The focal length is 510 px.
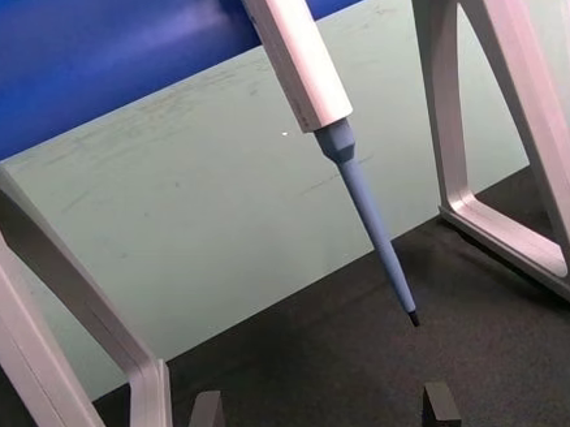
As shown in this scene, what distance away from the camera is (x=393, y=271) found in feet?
0.816

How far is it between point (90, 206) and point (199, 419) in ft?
1.730

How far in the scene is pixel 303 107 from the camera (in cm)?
22.6

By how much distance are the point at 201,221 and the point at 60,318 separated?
0.727 feet

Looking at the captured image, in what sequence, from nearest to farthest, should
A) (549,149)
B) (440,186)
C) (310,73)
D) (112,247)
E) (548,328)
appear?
(310,73)
(549,149)
(548,328)
(440,186)
(112,247)

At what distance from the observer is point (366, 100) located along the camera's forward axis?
0.706 meters

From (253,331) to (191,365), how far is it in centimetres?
5.3

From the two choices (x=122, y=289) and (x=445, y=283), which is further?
(x=122, y=289)

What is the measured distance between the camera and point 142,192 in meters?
0.649

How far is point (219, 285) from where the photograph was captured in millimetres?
724

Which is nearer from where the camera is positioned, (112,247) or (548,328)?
(548,328)

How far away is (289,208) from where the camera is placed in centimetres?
71.4

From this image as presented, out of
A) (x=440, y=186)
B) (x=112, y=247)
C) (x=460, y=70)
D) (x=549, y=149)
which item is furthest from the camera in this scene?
(x=460, y=70)

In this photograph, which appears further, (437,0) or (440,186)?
(440,186)

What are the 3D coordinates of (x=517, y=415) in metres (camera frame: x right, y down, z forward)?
(0.116, 0.101, 0.253)

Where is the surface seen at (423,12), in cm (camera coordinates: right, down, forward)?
(8.7, -12.6, 31.4)

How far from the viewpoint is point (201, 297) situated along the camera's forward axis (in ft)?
2.376

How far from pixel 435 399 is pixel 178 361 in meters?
0.286

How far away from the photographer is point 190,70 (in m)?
0.250

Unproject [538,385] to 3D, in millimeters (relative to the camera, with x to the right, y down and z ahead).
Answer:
(132, 90, 262)

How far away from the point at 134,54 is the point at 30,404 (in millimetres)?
169

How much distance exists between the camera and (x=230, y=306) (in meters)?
0.742

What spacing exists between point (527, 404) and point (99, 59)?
10.59 inches
